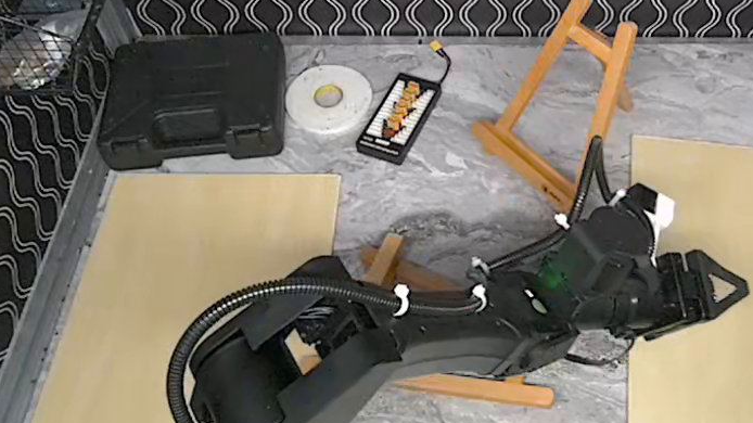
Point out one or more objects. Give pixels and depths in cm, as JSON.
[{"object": "white tape roll", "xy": [328, 102], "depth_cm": 115.2}, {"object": "black plastic tool case", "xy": [169, 100], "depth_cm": 108.2}, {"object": "black charger board with cable", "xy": [390, 133], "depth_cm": 109.8}]
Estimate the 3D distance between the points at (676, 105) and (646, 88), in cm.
5.4
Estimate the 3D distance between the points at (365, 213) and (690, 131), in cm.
46.1
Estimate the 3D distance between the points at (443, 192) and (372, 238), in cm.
11.2
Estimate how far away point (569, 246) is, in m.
0.694
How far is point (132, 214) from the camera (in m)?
1.048
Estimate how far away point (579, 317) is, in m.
0.727
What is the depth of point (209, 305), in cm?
48.2
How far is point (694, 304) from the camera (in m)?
0.756
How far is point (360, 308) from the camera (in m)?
0.536
